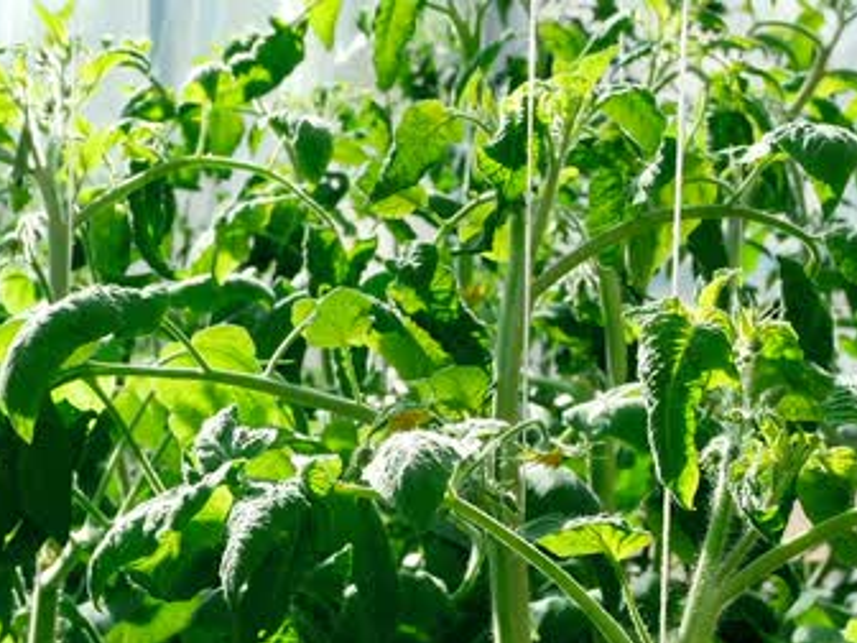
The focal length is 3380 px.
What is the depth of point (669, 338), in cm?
147.3
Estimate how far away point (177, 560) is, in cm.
166.6
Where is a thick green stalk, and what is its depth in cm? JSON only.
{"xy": [230, 381], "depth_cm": 166.9}
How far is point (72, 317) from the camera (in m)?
1.628
